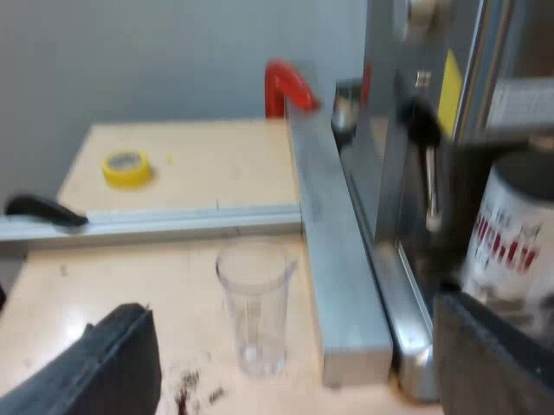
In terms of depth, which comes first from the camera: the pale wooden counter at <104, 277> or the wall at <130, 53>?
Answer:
The pale wooden counter is closest.
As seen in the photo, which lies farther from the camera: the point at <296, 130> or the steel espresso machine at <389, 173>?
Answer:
The point at <296, 130> is the farther one.
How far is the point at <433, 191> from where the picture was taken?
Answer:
42.4 centimeters or so.
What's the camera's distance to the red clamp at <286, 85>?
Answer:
About 69.5 centimeters.
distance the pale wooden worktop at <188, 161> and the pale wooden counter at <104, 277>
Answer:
Roughly 21.3 centimeters in a straight line.
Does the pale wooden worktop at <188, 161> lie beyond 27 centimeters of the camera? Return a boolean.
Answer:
true
